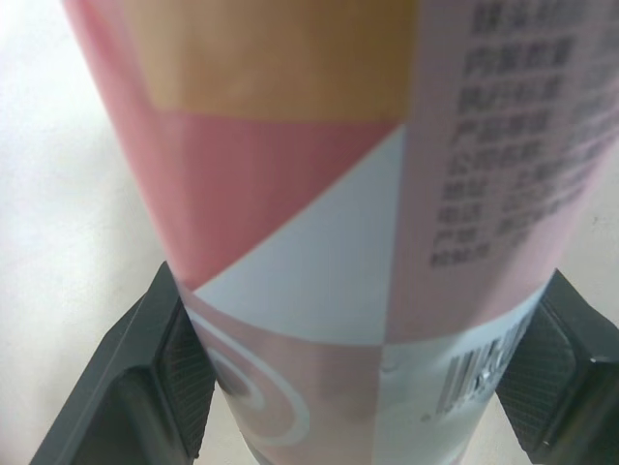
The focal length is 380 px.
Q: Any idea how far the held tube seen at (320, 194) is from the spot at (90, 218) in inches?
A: about 4.1 in
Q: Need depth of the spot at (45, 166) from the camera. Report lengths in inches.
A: about 5.2 in
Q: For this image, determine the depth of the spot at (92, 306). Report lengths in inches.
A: about 4.6 in
